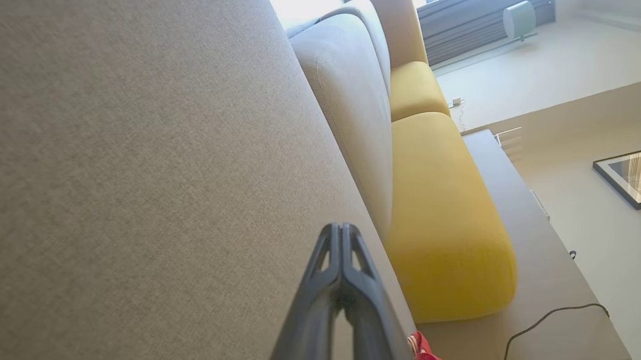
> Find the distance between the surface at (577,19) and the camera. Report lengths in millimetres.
I'd estimate 2968mm.
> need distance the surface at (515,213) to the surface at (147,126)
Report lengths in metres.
Roughly 1.411m.
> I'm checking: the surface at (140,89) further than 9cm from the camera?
Yes
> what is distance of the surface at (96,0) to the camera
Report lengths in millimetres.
Looks like 168mm.
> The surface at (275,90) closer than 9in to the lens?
No
